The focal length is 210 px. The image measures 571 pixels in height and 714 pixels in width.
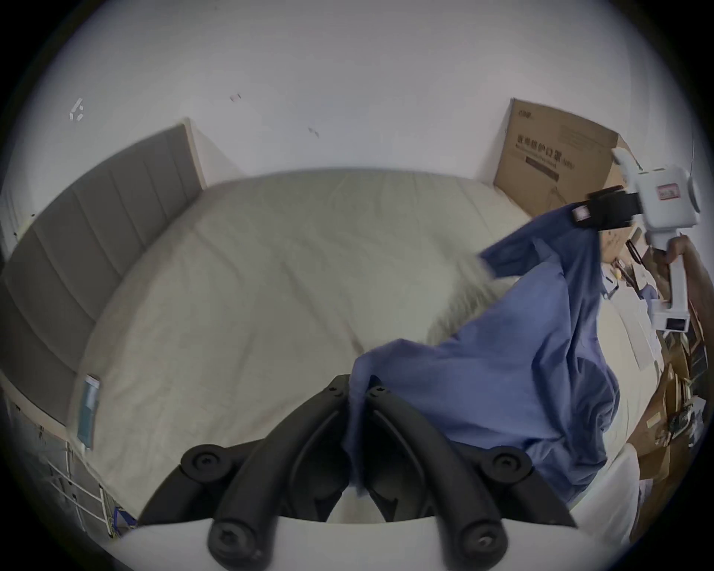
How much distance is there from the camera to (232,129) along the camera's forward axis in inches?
25.98

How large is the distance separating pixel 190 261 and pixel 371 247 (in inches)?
16.97

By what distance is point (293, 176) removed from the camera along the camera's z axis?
0.778 meters

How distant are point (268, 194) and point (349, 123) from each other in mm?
463

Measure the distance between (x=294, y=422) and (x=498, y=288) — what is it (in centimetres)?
42.9

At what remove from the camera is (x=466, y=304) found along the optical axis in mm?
336

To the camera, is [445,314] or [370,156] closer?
[445,314]

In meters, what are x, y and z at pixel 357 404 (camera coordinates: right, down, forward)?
(0.000, 0.055, 0.088)

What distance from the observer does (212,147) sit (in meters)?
0.693

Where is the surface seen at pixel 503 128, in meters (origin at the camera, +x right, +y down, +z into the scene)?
(0.722, -0.781, 0.680)

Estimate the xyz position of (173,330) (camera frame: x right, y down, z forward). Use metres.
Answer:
(-0.331, 0.080, 0.281)

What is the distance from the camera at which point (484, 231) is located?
51.4 centimetres

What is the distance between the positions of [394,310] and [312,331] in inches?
5.06

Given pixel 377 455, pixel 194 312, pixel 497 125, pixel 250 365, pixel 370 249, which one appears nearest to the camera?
pixel 377 455

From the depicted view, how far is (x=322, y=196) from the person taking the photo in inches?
24.30

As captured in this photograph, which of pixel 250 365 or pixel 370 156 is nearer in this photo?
pixel 250 365

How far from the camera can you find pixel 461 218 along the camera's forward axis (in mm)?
554

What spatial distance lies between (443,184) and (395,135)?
0.309 metres

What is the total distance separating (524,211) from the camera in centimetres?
67.6

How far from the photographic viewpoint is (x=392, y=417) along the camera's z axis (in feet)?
0.227

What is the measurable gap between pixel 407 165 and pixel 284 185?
56.4cm

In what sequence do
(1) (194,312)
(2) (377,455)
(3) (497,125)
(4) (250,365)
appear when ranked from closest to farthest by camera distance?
(2) (377,455) → (4) (250,365) → (1) (194,312) → (3) (497,125)

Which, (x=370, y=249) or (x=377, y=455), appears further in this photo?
(x=370, y=249)
